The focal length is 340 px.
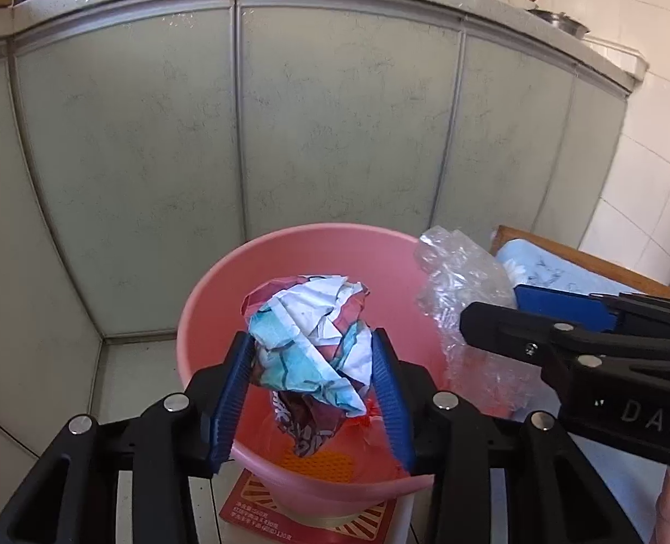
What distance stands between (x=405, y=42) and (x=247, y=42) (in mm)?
258

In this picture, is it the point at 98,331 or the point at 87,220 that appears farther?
the point at 98,331

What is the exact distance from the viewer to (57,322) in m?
0.455

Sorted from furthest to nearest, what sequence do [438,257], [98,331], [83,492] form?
[98,331]
[438,257]
[83,492]

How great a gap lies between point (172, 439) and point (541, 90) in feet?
2.806

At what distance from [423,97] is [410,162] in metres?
0.131

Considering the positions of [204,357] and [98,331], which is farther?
[98,331]

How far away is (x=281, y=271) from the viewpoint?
0.289m

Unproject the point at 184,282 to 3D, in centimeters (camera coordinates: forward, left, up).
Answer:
(62.7, 30.2, -2.4)

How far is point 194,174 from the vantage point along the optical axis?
499 mm

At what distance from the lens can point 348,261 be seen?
0.305 metres

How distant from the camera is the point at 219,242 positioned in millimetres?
597

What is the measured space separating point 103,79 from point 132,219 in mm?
252

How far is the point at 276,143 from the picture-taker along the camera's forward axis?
513 mm

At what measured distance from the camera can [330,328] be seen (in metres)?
0.123

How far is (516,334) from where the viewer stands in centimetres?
10.6

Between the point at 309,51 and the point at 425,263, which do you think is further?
the point at 309,51

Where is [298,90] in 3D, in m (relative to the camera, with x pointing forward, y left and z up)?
(0.466, 0.053, 0.283)

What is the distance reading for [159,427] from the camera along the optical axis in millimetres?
65

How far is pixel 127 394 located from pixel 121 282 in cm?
24.7

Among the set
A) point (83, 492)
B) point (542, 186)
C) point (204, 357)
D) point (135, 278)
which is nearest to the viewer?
point (83, 492)

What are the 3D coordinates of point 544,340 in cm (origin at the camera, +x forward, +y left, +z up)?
(9.4, -6.9, -2.3)

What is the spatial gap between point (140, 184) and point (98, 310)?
325mm
